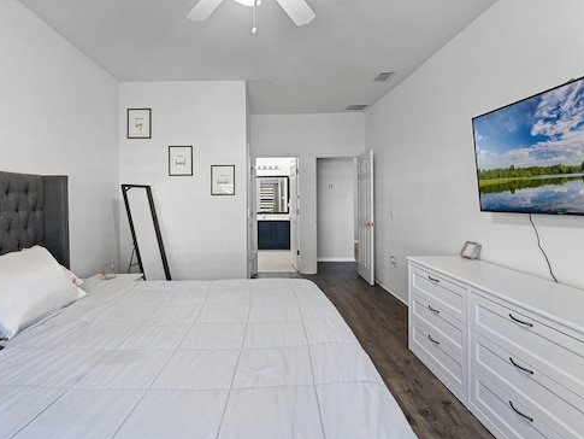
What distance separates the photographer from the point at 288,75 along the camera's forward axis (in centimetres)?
347

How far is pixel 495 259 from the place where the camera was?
8.05ft

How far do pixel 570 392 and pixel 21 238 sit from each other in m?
3.08

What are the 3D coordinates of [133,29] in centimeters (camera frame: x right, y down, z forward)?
(-134, -159, 235)

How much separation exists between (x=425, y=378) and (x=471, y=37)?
8.92 feet

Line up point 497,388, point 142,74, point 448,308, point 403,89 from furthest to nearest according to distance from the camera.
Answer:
point 403,89, point 142,74, point 448,308, point 497,388

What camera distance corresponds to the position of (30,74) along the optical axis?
2022 mm

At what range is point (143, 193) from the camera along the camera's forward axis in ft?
11.6

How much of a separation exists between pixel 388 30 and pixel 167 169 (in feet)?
8.90

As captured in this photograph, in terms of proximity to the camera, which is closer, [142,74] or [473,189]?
[473,189]

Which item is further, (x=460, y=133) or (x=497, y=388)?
(x=460, y=133)

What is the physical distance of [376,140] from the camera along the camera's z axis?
4.83 m

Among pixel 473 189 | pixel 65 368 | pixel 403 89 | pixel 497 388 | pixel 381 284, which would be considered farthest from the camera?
pixel 381 284

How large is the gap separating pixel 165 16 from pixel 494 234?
9.82 ft

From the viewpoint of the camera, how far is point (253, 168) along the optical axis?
16.2 feet

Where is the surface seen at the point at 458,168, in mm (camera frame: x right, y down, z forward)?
(1451, -467, 2885)

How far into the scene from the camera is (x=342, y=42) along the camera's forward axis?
9.14 ft

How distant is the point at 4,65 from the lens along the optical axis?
1786 mm

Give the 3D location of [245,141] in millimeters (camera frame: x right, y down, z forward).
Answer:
(-612, -977, 3711)

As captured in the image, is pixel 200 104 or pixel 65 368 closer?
pixel 65 368

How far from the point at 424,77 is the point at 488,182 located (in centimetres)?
163

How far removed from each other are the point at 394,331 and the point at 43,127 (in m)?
3.63

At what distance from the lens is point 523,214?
2.18 meters
